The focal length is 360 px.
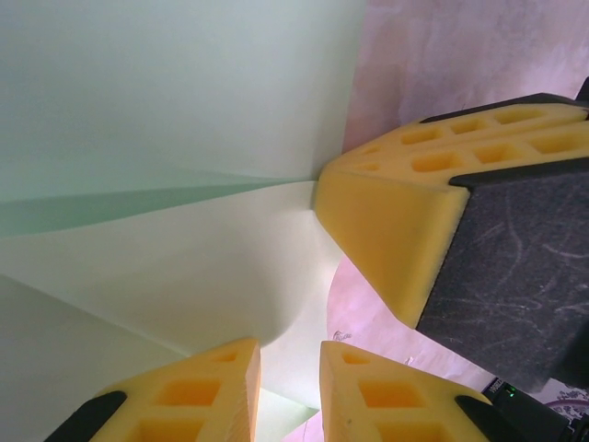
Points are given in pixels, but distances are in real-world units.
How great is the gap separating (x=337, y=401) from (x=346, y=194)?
45 millimetres

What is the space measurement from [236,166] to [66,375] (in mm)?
58

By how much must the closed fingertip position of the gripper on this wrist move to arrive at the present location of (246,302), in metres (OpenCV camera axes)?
(-0.013, -0.012, 0.008)

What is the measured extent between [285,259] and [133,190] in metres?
0.049

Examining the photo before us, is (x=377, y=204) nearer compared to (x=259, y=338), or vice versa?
(x=377, y=204)

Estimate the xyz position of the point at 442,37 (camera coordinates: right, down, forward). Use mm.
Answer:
(50, -61, 118)

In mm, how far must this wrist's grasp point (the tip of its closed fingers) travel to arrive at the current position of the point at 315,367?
50

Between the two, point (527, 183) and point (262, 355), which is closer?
point (527, 183)

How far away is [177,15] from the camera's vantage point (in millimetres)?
65

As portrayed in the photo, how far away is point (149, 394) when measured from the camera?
63mm

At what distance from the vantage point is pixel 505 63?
15.2 cm

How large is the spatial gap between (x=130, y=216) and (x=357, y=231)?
0.049 meters

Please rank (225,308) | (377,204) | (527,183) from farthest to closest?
(225,308), (377,204), (527,183)

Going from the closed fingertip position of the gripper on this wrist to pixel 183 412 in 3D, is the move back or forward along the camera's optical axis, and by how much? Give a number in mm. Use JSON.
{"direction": "back", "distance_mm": 36}

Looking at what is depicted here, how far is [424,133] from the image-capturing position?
98 mm

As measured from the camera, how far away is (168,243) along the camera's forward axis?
0.080m

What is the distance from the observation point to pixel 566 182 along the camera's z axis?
5.2cm

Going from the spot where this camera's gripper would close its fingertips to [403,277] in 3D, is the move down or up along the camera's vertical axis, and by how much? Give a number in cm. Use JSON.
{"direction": "up", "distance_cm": 2.4}

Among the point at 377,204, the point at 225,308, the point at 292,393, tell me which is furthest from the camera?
the point at 292,393

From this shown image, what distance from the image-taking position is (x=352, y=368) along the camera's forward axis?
7.3cm

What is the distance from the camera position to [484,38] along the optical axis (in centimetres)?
13.4

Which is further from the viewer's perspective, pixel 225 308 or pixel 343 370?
pixel 225 308

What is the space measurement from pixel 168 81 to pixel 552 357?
0.299 ft

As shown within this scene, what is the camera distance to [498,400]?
0.357 m

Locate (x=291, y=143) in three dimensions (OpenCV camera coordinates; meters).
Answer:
(0.001, -0.021, 0.093)

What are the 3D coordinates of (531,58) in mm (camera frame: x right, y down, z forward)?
(113, -77, 166)

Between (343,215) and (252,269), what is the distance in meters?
0.029
